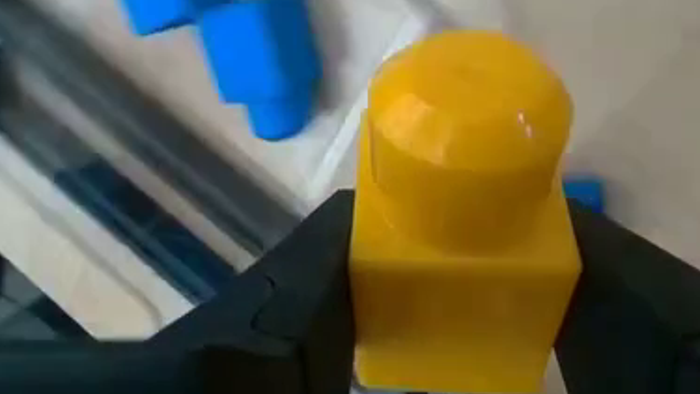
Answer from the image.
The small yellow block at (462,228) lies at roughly 7.7 centimeters from the camera.
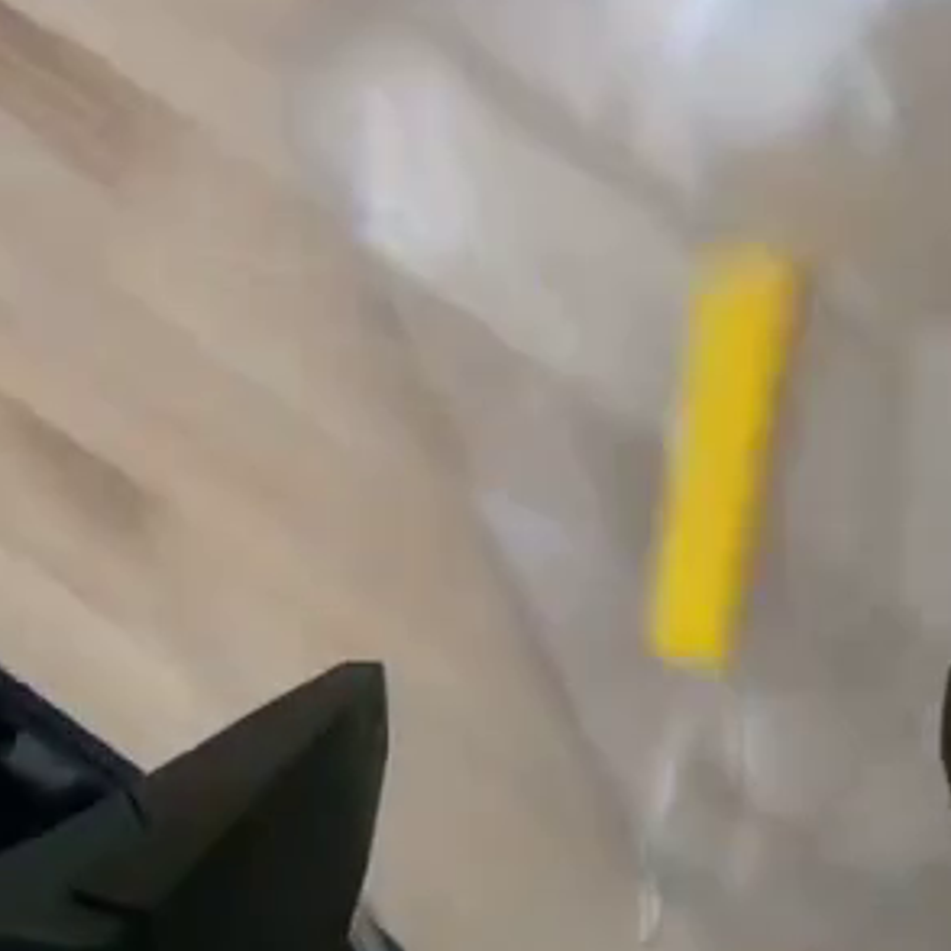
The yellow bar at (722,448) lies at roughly 20.7 centimeters from the camera.
